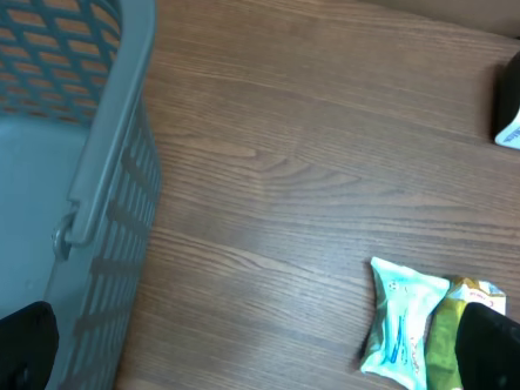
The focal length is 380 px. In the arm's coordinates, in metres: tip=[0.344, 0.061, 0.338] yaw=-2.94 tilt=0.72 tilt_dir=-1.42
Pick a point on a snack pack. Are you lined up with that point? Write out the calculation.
Snack pack: pixel (411, 291)
Where the gripper would land, going straight down: (236, 300)
Error right in the picture ≈ 0.189 m
Error up in the picture ≈ 0.010 m
Picture right, in the arm's axes = (cos(yaw), sin(yaw)) = (cos(-2.94), sin(-2.94)) = (-0.980, -0.200)
Picture up, in the arm's axes = (-sin(yaw), cos(yaw)) = (0.200, -0.980)
Move = error right × picture right + error up × picture up = 0.189 × (-0.980, -0.200) + 0.010 × (0.200, -0.980) = (-0.183, -0.048) m
Target = tip + move = (0.344, 0.061) + (-0.183, -0.048) = (0.161, 0.013) m
Distance to move = √((-0.183)² + (-0.048)²) = 0.189 m
Lined up (within 0.02 m)? 0.189 ≥ 0.02, so no
